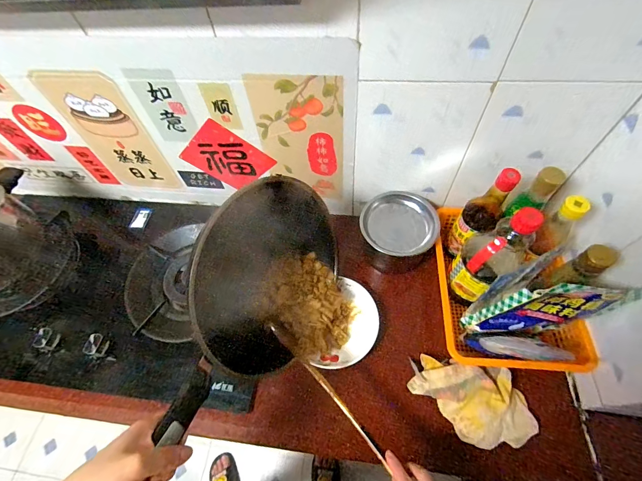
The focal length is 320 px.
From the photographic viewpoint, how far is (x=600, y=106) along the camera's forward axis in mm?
472

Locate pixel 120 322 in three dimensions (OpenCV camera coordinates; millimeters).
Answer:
(-409, 166, 647)

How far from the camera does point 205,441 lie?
4.059 feet

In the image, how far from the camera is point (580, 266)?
0.441 metres

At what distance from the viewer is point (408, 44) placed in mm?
429

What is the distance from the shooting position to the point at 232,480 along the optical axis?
3.756 feet

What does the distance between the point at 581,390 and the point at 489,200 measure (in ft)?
1.177

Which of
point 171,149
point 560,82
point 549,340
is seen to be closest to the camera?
point 560,82

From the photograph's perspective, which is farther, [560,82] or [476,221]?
[476,221]

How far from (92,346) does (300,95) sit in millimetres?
607

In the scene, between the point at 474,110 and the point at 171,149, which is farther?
the point at 171,149

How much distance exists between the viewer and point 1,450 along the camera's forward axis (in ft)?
4.166

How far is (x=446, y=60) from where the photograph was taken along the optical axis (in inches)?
17.29

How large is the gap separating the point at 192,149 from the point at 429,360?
0.622 metres

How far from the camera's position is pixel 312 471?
3.888 ft

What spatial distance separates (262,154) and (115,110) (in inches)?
11.17

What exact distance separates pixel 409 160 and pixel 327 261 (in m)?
0.252

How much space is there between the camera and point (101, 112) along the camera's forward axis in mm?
605

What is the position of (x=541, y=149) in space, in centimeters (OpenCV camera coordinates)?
(37.9, -15.6, 54.7)

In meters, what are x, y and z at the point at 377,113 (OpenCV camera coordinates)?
(0.093, -0.209, 0.523)

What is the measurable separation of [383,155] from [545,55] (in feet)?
0.883

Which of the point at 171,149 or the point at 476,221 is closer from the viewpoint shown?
the point at 476,221

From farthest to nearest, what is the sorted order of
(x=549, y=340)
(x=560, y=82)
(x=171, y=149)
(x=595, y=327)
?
(x=171, y=149)
(x=549, y=340)
(x=595, y=327)
(x=560, y=82)
